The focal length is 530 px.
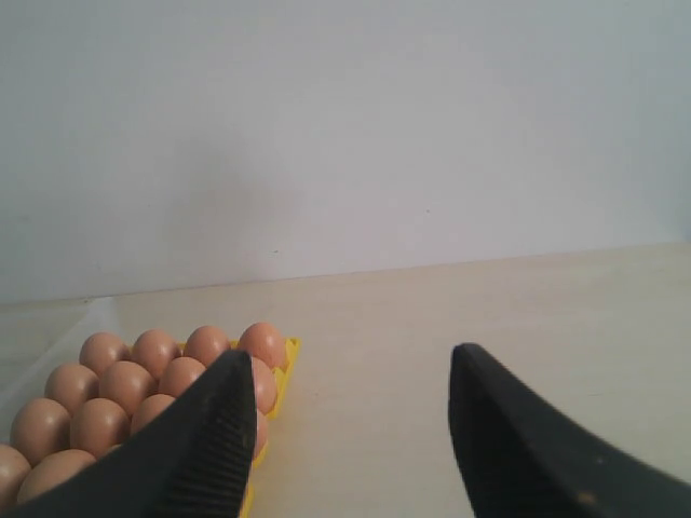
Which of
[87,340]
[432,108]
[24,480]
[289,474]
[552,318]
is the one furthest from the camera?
[432,108]

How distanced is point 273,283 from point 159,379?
0.941 feet

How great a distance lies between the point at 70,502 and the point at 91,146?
0.692 m

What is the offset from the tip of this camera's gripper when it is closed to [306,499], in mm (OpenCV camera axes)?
(-28, 150, 260)

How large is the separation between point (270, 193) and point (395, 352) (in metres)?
0.280

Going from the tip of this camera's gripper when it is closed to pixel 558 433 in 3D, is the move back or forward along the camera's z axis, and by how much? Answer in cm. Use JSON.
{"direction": "back", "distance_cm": 4.0}

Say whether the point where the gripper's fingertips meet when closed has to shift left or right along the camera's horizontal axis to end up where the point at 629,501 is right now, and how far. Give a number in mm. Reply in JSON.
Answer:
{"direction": "right", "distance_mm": 31}

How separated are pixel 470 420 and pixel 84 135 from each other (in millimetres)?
687

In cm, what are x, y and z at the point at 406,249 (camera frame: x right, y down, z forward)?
(8.6, 1.4, 72.8)

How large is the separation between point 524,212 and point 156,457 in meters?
0.687

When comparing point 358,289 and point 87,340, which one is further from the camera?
point 358,289

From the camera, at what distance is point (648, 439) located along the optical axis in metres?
0.403

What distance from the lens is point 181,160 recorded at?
683 millimetres

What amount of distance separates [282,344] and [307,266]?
0.915 ft

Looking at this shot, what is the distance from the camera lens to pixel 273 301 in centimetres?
67.3

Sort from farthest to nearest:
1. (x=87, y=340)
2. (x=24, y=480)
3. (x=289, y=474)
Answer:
(x=87, y=340) → (x=289, y=474) → (x=24, y=480)

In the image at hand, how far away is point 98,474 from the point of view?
72 mm

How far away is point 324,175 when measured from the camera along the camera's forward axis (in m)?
0.689

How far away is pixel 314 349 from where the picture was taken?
556 mm

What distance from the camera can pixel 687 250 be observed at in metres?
0.700

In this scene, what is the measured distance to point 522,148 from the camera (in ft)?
2.212

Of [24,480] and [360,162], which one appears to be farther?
[360,162]

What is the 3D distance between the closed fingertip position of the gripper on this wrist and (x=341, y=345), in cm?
44.5

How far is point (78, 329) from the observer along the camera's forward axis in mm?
507

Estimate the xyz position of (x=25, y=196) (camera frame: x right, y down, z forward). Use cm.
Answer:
(-41.7, -5.6, 70.4)

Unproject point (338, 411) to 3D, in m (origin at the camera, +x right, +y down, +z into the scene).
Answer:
(-0.005, 0.149, 0.462)

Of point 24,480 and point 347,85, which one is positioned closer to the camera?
point 24,480
